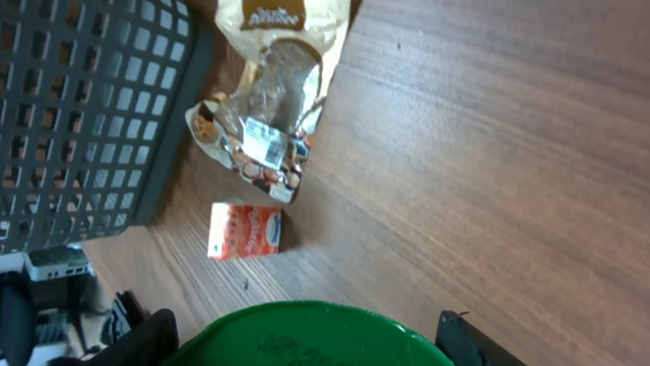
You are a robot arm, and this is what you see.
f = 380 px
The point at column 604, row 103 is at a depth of 236 mm.
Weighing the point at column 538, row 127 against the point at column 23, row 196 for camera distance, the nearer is the point at column 538, row 127.
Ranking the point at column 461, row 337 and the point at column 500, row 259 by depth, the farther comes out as the point at column 500, row 259.
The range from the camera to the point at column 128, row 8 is 377 mm.
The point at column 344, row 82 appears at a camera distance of 355 mm.
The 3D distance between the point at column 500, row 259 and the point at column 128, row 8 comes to 414 mm.
